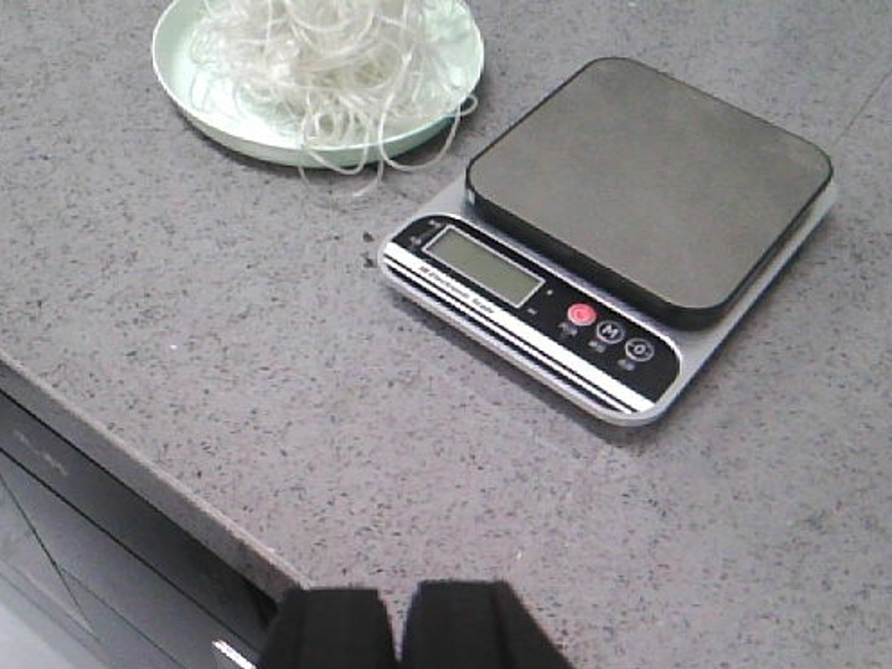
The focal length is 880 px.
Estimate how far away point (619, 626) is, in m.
0.330
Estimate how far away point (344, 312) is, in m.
0.413
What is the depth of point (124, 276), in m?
0.419
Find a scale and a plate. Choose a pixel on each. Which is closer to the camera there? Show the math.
Scale: at (605, 243), depth: about 39.6 cm
Plate: at (213, 108), depth: about 47.7 cm
Comparison: 39.6 < 47.7
Answer: scale
